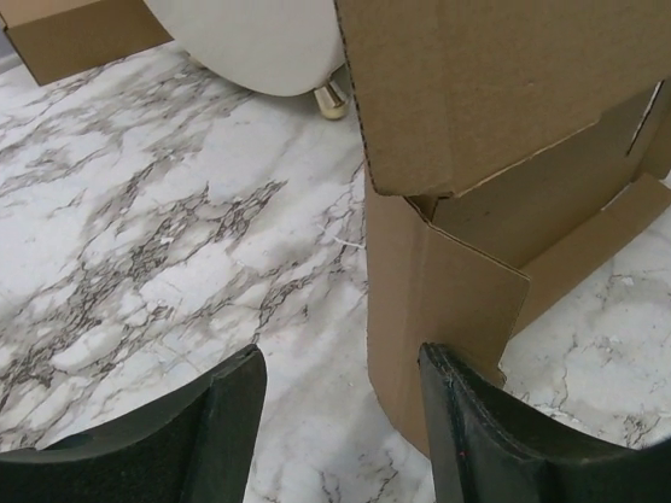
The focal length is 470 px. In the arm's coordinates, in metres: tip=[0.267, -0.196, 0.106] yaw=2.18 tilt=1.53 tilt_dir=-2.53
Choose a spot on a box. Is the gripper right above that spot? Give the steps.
Box: at (62, 39)
Where the gripper would land: (360, 456)
Offset right in the image ≈ -0.262 m
Offset up in the image ≈ 0.357 m
Image right, in the arm's axes = (cos(yaw), sin(yaw)) = (cos(2.18), sin(2.18)) = (-0.572, 0.820)
Image up, in the arm's axes = (-sin(yaw), cos(yaw)) = (-0.820, -0.572)
Move = offset right · image right + offset up · image up = -0.262 · (-0.572, 0.820) + 0.357 · (-0.820, -0.572) = (-0.143, -0.419) m
Target = tip + move = (0.267, -0.196) + (-0.143, -0.419) = (0.124, -0.615) m
Distance to move = √((-0.143)² + (-0.419)²) = 0.443 m
Lined up (within 0.02 m)? 0.443 ≥ 0.02, so no
